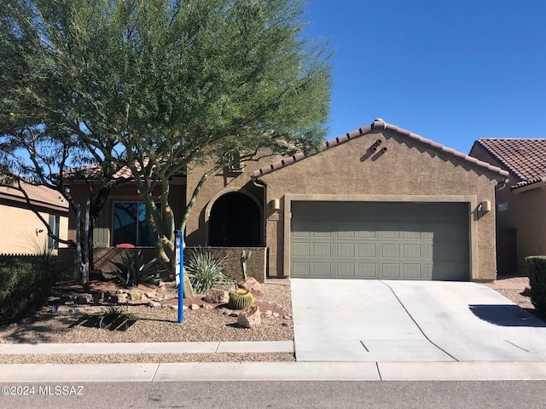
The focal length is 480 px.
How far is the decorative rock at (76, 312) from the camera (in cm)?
1003.9
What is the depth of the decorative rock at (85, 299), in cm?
1084.4
